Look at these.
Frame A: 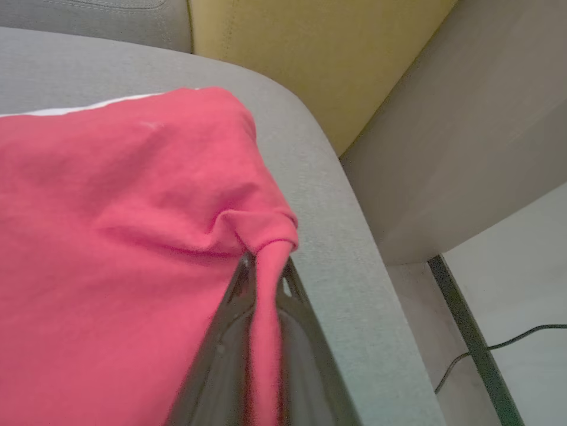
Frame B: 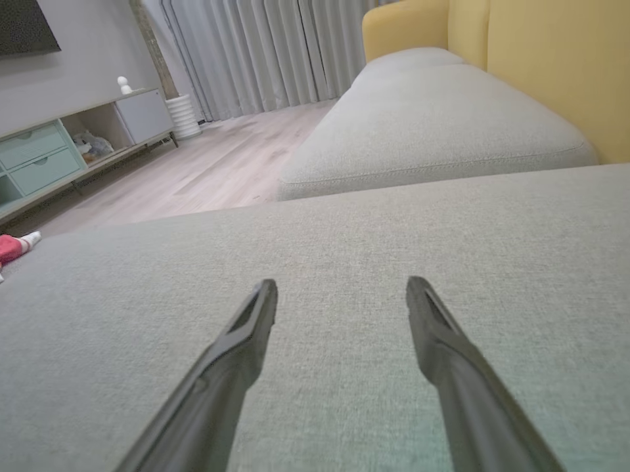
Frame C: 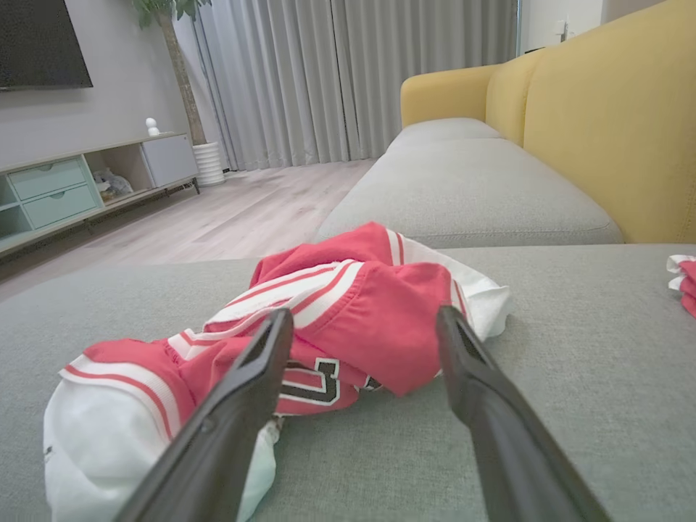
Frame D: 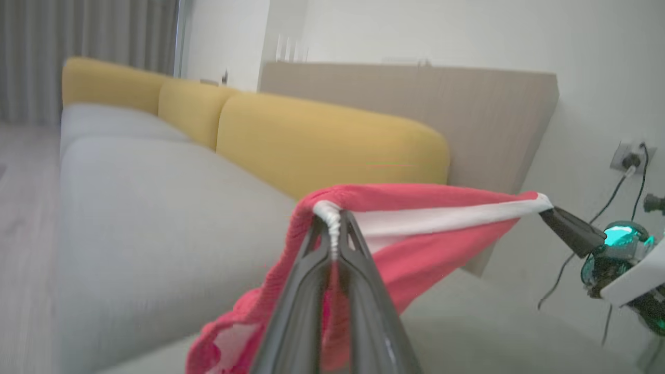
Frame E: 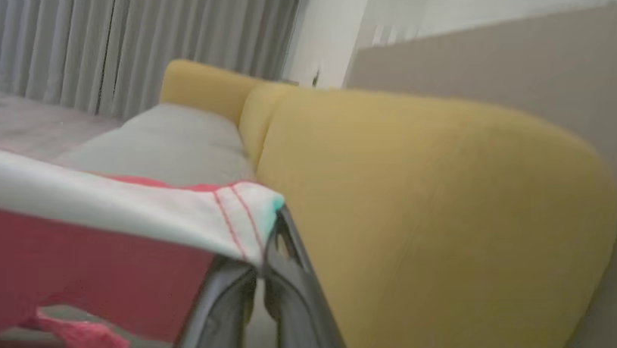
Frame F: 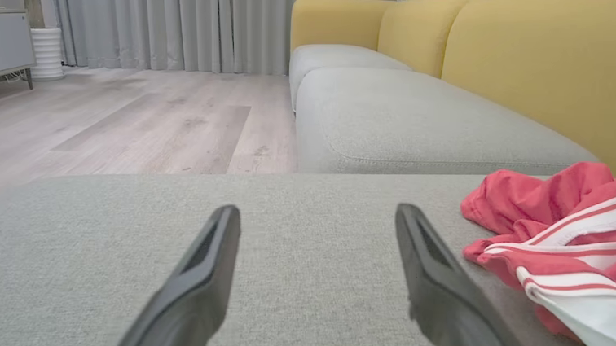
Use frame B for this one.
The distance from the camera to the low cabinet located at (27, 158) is one hundred eighty-six centimetres.
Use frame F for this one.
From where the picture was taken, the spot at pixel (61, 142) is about one hundred seventy centimetres away.
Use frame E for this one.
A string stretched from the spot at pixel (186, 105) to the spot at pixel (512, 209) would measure two hundred forty-six centimetres.
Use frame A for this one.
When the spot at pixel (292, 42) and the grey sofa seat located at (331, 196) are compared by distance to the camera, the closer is the grey sofa seat located at (331, 196).
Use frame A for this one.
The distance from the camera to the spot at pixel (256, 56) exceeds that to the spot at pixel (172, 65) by nine centimetres.
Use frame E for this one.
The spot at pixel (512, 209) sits forty-five centimetres from the camera.
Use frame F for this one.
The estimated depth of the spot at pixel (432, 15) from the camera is one hundred eighty-two centimetres.
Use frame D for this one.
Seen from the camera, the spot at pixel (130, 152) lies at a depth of eighty-three centimetres.
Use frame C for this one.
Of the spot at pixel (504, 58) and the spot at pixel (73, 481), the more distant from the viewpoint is the spot at pixel (504, 58).
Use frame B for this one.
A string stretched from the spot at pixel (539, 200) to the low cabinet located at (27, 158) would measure two hundred forty-one centimetres.
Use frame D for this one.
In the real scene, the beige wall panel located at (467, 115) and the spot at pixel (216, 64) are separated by two hundred one centimetres, point to point.
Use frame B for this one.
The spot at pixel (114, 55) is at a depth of two hundred eighty-five centimetres.
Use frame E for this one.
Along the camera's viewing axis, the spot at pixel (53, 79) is three hundred three centimetres out.
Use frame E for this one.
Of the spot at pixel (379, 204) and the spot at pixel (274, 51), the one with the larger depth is the spot at pixel (274, 51).
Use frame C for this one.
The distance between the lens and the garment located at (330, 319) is eighteen centimetres.
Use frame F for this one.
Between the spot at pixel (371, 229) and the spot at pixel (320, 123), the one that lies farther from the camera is the spot at pixel (320, 123).
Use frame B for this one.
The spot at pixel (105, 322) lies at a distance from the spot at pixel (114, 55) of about three hundred thirty-eight centimetres.
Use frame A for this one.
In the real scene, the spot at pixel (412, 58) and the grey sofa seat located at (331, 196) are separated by thirty centimetres, point to point.
